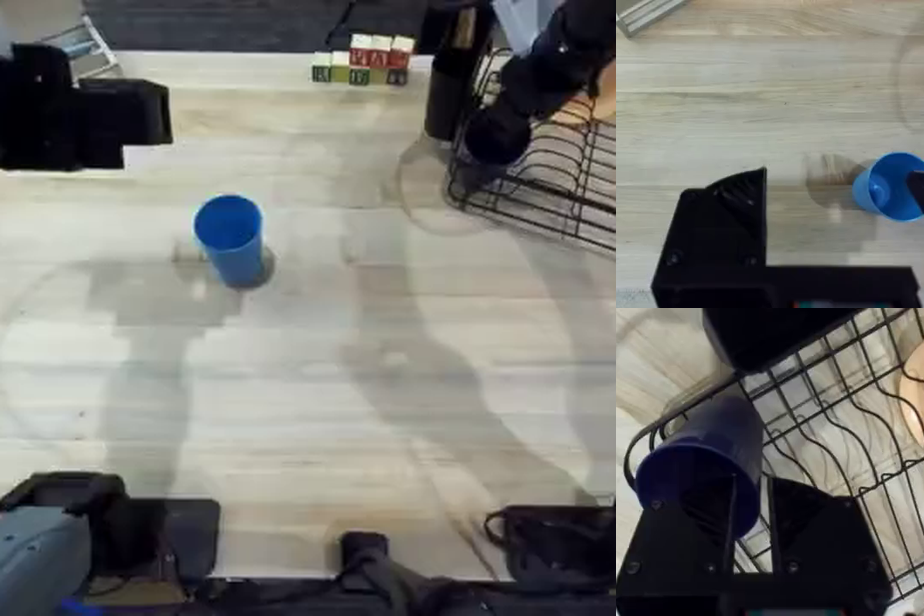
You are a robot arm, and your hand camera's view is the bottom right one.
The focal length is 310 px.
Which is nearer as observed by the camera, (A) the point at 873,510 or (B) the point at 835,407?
(B) the point at 835,407

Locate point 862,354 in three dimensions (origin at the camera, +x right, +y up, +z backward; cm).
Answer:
(8.7, 10.1, -29.8)

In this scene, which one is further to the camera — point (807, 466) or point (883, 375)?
point (807, 466)

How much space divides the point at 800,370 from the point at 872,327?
0.248 feet

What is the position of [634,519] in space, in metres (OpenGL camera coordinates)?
(-0.136, -0.057, -0.305)

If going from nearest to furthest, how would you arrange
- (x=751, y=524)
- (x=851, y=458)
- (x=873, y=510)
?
(x=751, y=524)
(x=851, y=458)
(x=873, y=510)

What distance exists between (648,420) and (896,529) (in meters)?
0.322

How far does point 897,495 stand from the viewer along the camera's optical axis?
0.382 metres

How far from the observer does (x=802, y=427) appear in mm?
313

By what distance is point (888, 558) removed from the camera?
423 mm

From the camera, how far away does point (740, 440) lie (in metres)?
0.205

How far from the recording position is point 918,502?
0.395 m

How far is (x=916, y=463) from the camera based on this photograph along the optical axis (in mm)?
344

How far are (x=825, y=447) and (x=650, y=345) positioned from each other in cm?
19.0

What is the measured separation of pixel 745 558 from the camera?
36.1cm

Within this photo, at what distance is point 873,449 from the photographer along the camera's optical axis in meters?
0.346

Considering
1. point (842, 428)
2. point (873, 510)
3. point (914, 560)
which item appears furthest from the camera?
point (914, 560)

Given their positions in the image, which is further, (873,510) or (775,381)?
(873,510)

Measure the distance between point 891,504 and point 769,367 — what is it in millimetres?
292

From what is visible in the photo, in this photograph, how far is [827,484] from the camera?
1.148 feet

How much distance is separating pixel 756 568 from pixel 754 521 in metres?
0.202

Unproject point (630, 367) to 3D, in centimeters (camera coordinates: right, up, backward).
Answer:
(-11.6, 7.9, -25.2)
